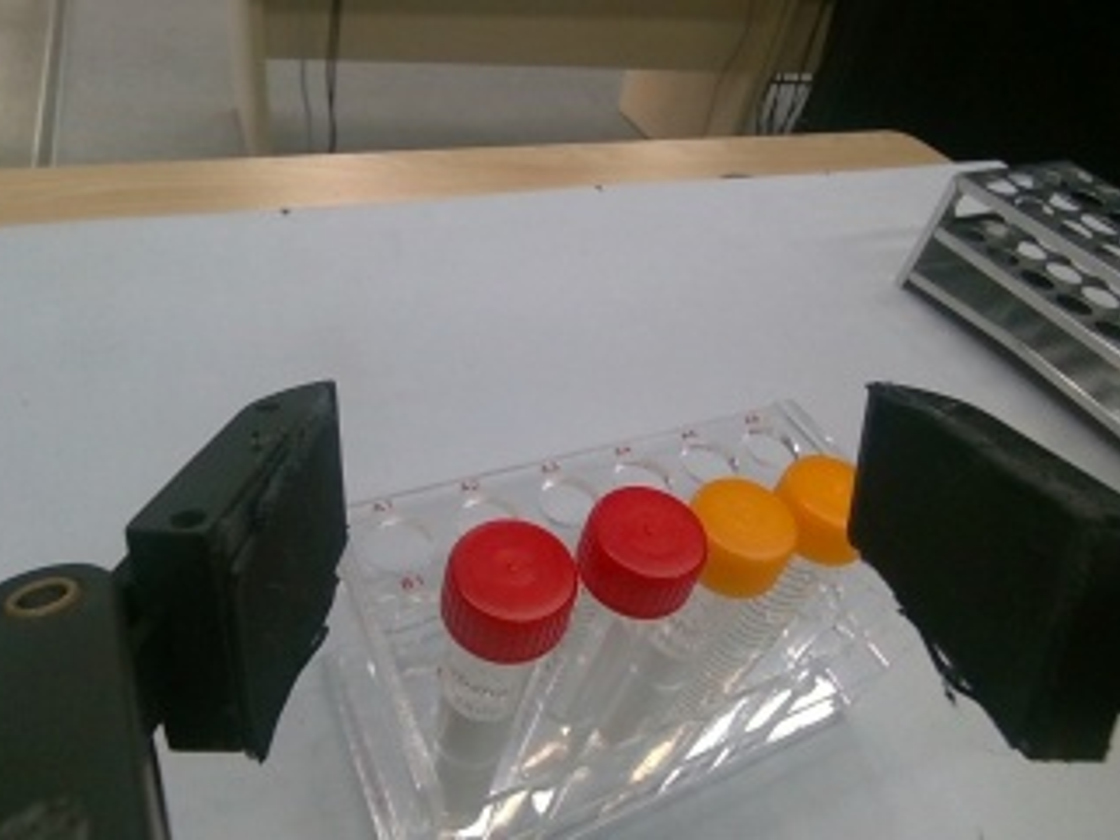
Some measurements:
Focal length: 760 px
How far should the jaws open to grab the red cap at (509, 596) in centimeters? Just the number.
2.0
